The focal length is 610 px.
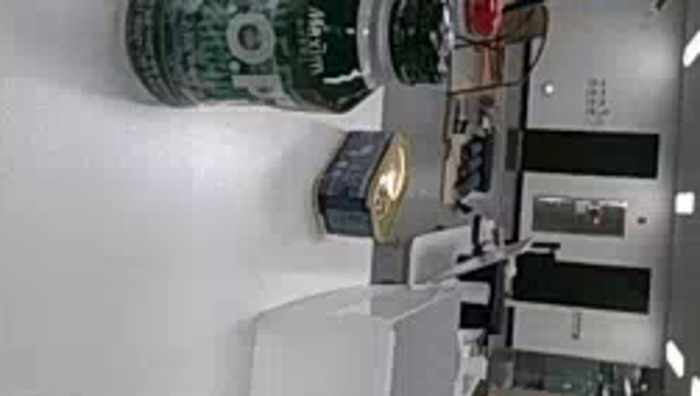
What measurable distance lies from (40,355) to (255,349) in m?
0.162

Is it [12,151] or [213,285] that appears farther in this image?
[213,285]

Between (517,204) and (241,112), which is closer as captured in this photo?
(241,112)

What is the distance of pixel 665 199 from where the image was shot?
282.39 inches

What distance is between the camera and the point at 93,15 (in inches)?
9.56

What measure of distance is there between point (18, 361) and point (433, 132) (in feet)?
14.143

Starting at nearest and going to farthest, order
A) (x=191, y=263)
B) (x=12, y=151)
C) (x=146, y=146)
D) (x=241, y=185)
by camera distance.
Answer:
(x=12, y=151) → (x=146, y=146) → (x=191, y=263) → (x=241, y=185)

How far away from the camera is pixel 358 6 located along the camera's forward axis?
0.769 feet

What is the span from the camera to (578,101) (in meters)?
7.332

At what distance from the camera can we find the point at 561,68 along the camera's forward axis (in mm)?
7417

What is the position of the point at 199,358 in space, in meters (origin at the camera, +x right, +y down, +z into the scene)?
(-0.077, 0.083, 0.327)

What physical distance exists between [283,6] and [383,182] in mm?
243

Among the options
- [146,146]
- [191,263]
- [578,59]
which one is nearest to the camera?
[146,146]

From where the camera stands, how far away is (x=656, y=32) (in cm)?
688.0

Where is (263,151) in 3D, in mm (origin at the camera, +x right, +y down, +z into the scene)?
(-51, -28, 376)

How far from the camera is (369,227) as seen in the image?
45.3cm

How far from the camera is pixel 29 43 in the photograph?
0.715 ft

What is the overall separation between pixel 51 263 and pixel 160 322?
7.3cm

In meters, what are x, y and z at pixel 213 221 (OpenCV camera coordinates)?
(-0.071, 0.012, 0.331)

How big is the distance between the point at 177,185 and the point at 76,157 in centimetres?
6.3

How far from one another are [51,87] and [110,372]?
0.118m

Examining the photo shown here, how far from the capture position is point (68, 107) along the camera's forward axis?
0.774 ft
